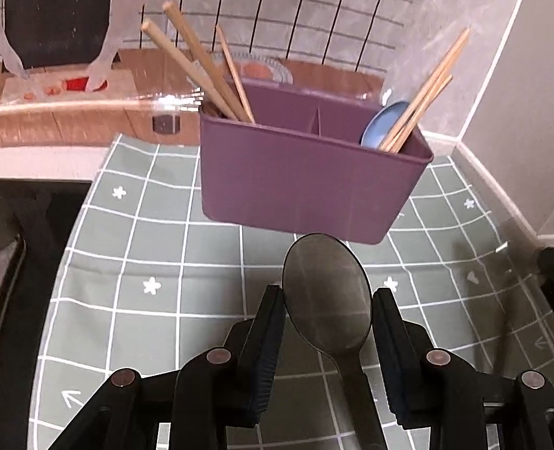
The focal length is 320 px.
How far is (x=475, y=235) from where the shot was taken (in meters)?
0.318

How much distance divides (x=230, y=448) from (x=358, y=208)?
21.2 centimetres

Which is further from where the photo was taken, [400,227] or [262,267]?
[400,227]

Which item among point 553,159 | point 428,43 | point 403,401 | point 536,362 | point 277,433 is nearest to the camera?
point 403,401

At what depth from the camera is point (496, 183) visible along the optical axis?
13.04 inches

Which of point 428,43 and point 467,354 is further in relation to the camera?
point 428,43

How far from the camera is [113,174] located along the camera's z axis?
0.297 metres

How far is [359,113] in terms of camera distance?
0.286m

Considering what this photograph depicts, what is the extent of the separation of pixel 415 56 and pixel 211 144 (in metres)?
0.261

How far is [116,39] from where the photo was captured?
274 mm

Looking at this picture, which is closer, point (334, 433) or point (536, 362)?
point (334, 433)

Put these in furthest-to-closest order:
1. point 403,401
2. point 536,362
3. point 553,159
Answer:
point 553,159 > point 536,362 > point 403,401

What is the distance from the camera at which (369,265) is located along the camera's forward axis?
282 mm

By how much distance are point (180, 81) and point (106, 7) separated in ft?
0.412

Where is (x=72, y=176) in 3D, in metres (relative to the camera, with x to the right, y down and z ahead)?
(-0.229, -0.050, 0.303)

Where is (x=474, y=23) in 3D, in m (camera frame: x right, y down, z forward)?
(0.229, -0.245, 0.279)

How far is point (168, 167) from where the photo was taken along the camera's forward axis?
33.3 centimetres

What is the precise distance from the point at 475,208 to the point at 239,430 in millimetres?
344

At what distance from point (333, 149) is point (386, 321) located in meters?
0.161

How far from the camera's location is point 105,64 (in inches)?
11.48

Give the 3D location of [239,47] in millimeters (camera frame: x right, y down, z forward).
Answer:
(-45, -184, 301)

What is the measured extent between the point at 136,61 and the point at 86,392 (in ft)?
1.025

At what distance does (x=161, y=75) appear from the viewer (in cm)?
31.3
